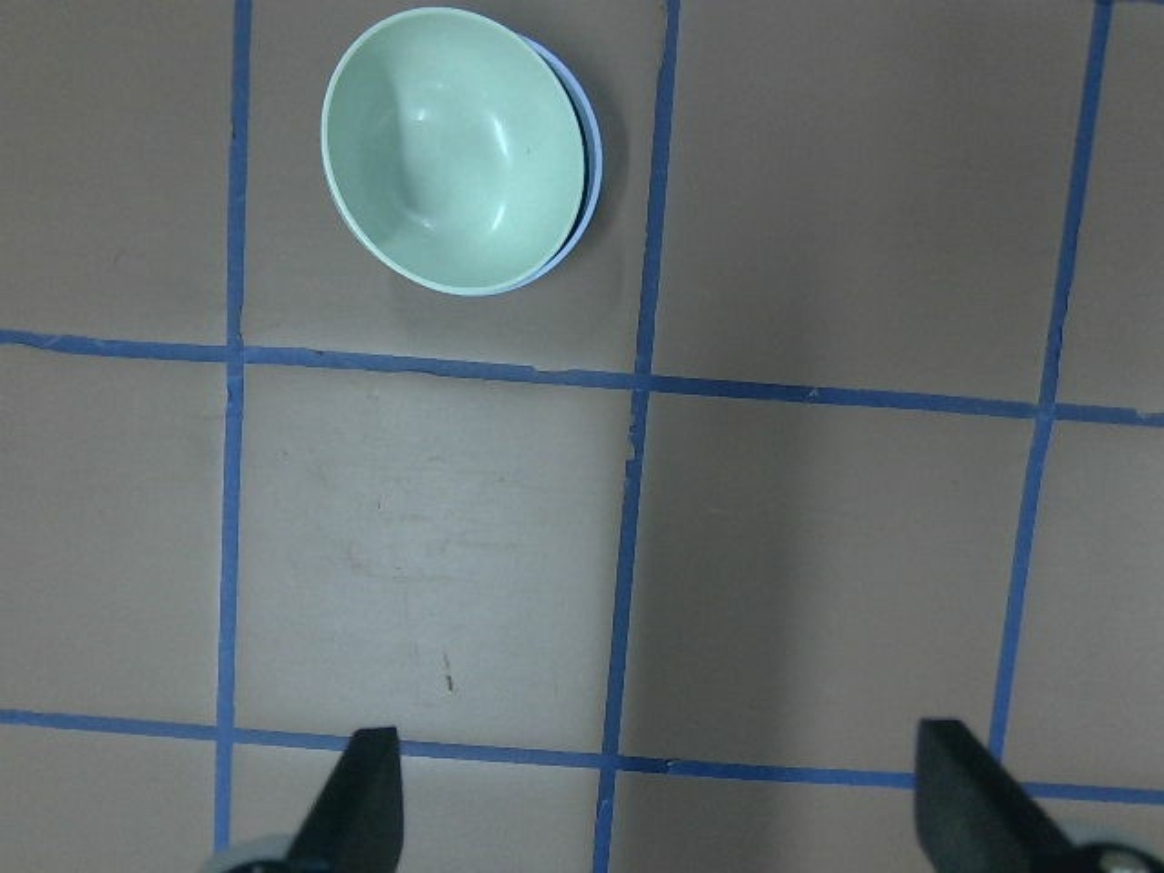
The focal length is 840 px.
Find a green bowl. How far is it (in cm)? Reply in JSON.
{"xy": [455, 162], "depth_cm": 47.5}
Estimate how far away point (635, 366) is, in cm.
50.1
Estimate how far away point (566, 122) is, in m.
0.438
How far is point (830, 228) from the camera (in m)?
0.491
